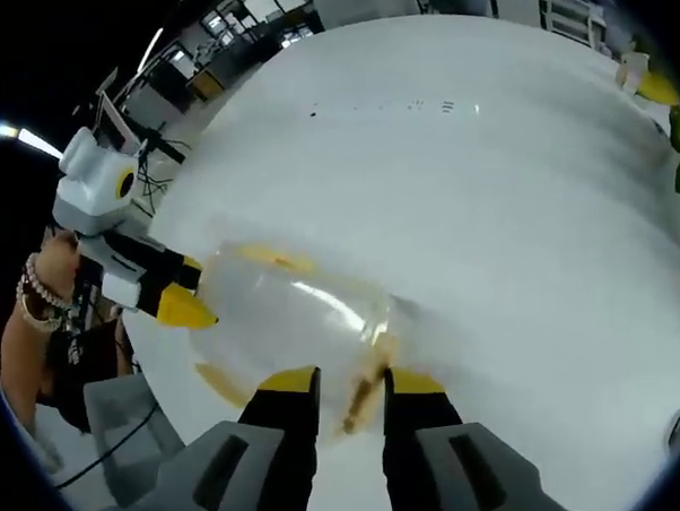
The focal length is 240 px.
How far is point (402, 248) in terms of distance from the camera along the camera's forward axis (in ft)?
0.684

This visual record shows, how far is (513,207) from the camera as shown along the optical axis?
6.89 inches

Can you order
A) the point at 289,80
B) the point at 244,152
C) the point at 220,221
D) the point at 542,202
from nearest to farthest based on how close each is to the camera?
the point at 542,202 < the point at 220,221 < the point at 244,152 < the point at 289,80

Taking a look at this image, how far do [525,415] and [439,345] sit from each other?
0.103 meters

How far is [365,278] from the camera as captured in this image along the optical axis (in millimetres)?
214

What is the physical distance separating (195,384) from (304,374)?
28.3 centimetres

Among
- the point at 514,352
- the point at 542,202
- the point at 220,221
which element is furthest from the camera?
the point at 220,221

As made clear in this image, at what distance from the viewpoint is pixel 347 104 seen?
323 millimetres

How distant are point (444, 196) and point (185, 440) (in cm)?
49.8

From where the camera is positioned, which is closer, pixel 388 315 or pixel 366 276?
pixel 388 315

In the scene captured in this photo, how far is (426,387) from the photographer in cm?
8.4

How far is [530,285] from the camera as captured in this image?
0.488 ft

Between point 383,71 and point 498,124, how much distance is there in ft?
0.780

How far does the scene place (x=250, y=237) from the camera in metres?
0.299

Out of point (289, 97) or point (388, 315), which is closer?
point (388, 315)

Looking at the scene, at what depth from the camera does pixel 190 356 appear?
0.925 ft

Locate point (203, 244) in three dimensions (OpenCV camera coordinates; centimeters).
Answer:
(-22.3, -2.0, 34.8)

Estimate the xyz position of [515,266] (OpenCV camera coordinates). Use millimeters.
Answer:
(145, 7, 160)

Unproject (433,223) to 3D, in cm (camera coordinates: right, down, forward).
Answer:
(8.4, -3.0, 20.4)

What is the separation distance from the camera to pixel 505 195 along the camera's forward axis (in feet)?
0.595

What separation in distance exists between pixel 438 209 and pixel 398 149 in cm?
9.3

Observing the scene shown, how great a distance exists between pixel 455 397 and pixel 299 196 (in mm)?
269

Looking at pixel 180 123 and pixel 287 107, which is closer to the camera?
pixel 287 107
